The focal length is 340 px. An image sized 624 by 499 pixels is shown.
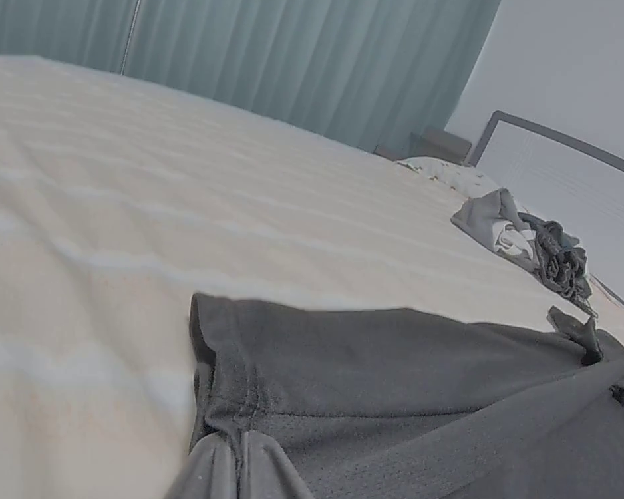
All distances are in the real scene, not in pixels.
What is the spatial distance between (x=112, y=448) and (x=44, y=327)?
0.180 ft

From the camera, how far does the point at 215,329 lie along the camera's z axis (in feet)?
0.448

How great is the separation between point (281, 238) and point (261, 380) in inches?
6.45

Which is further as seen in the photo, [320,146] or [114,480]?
[320,146]

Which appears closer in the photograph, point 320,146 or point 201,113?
point 201,113

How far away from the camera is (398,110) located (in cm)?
175.5

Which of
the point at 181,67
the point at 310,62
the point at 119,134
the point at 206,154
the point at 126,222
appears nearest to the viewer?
the point at 126,222

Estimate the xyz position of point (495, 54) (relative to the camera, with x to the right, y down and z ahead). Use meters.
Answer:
(1.017, -1.026, 1.657)

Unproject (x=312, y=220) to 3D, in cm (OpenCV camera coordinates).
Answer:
(0.1, -2.9, 35.2)

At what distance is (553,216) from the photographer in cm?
138.2

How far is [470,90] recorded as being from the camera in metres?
1.817

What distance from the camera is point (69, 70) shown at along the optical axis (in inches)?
28.08

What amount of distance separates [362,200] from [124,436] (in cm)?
49.7

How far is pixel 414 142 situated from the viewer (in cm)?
189.6

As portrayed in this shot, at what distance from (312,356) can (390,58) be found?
5.847 ft

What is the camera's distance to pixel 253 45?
134.0 centimetres

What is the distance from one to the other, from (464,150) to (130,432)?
199.5 centimetres

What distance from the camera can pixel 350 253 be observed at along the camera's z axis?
0.316 metres

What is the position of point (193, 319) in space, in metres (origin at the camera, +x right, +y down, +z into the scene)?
(-0.052, 0.031, 0.144)

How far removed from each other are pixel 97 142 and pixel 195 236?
7.56 inches

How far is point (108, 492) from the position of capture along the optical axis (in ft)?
0.231

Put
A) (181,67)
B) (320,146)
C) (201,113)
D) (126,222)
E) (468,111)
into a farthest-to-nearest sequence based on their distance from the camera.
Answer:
(468,111)
(181,67)
(320,146)
(201,113)
(126,222)

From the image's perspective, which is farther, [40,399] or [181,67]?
[181,67]
